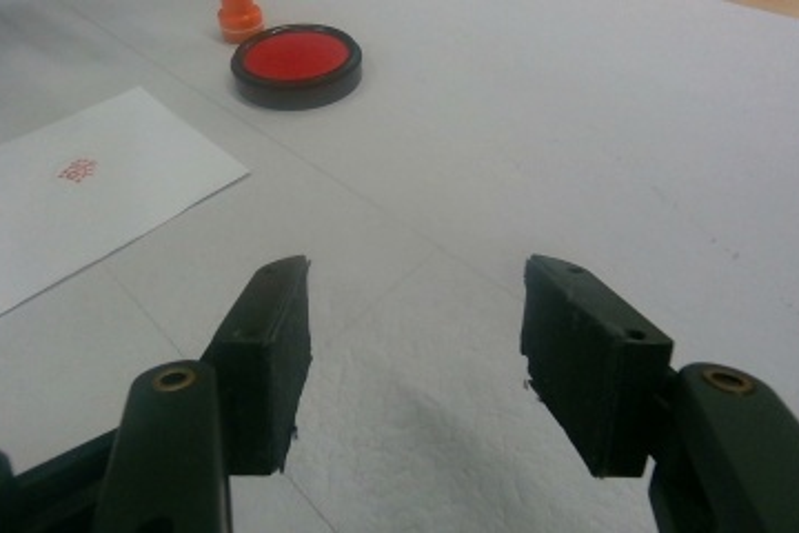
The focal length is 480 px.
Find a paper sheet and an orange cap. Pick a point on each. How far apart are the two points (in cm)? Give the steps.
Paper sheet: at (16, 216), depth ≈ 19.6 cm
Orange cap: at (238, 29), depth ≈ 28.4 cm
Gap across the image ≈ 13.7 cm
Depth gap = 28.4 - 19.6 = 8.8 cm
Total distance = sqrt(gap across the image^2 + depth gap^2) = sqrt(13.7^2 + 8.8^2) = 16.3 cm
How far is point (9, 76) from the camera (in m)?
0.269
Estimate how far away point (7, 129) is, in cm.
23.7
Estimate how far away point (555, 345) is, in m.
0.084
